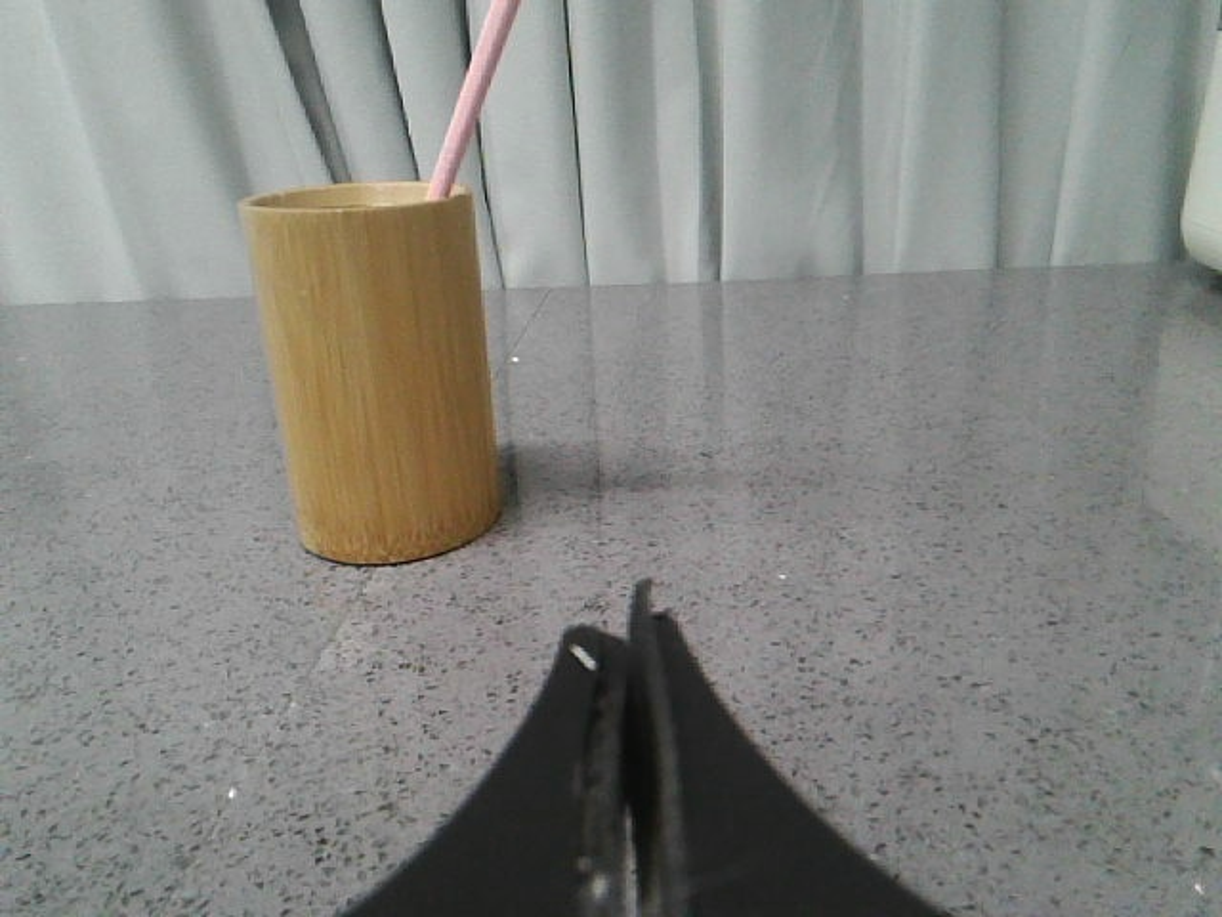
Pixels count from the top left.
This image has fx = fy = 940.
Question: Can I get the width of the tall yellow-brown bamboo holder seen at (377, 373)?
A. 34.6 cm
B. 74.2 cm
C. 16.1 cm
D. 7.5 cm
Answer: D. 7.5 cm

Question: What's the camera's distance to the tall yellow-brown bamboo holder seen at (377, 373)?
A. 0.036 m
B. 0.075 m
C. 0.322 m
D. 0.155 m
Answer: C. 0.322 m

